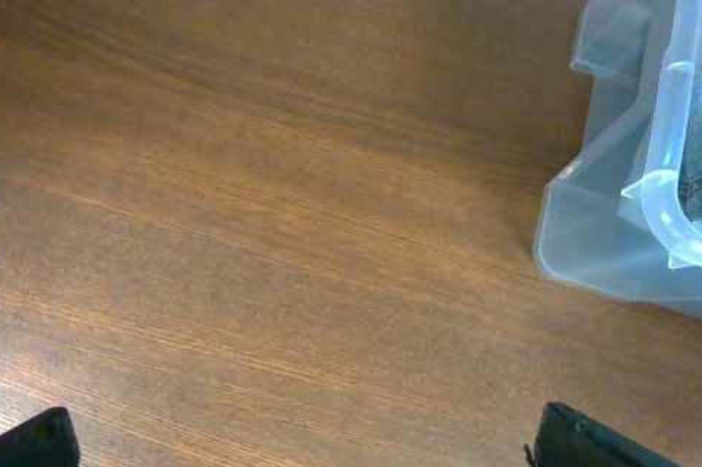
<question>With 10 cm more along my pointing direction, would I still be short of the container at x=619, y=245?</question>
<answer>yes</answer>
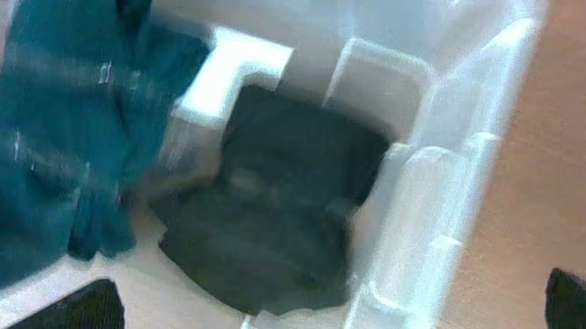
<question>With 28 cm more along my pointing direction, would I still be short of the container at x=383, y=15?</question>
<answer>no</answer>
